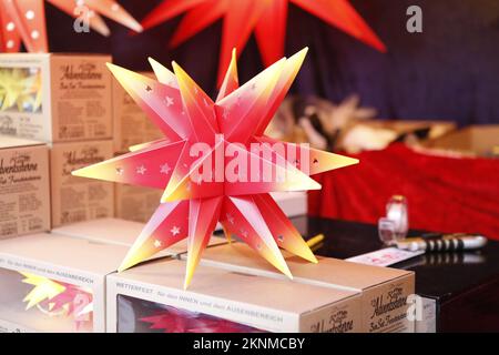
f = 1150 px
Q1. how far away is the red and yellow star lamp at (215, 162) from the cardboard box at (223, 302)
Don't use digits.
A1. Twenty centimetres.

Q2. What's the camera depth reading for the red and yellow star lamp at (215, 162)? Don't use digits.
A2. One hundred forty-nine centimetres.

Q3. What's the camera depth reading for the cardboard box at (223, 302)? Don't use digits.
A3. One hundred thirty-eight centimetres.

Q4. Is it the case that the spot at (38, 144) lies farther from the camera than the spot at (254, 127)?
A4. Yes.

